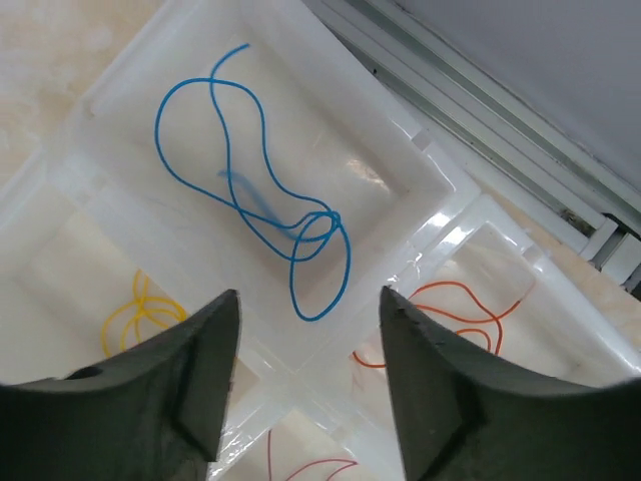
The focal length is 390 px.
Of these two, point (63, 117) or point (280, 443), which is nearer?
point (63, 117)

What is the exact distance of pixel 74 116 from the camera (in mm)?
199

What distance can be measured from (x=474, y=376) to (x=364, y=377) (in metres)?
0.20

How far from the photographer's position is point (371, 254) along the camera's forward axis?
0.19 metres

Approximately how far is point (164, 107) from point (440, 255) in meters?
0.18

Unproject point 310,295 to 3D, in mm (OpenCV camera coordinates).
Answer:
(-6, 32, 247)

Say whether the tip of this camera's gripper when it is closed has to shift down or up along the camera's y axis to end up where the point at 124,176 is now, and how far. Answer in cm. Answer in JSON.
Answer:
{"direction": "up", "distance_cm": 5.0}

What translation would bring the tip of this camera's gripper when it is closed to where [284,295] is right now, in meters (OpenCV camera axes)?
(-0.019, 0.013, 0.106)

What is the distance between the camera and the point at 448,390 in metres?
0.07

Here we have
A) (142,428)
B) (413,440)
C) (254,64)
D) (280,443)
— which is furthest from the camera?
(280,443)

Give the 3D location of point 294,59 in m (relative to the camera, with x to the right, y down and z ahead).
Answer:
(-0.012, -0.089, 0.190)

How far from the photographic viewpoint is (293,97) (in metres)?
0.24

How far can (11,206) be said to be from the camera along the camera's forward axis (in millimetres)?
207

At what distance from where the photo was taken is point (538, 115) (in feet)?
0.88

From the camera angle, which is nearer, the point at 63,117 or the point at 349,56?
the point at 349,56

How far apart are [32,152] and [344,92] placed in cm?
20.7

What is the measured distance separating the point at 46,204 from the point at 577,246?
0.34 metres

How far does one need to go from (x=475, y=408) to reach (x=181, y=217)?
0.16 metres

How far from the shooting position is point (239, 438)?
18.6 cm

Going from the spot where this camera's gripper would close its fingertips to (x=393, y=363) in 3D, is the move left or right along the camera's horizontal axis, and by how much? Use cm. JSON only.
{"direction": "right", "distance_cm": 2.7}

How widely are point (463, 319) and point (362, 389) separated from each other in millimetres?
82

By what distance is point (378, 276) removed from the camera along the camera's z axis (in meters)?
0.18

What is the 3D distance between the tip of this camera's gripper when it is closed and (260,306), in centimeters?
4.4

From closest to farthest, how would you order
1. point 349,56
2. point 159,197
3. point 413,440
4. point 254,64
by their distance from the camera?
point 413,440
point 349,56
point 159,197
point 254,64

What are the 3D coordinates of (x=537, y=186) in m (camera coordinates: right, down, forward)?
(0.152, -0.040, 0.273)

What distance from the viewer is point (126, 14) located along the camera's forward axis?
9.33 inches

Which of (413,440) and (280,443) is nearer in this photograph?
(413,440)
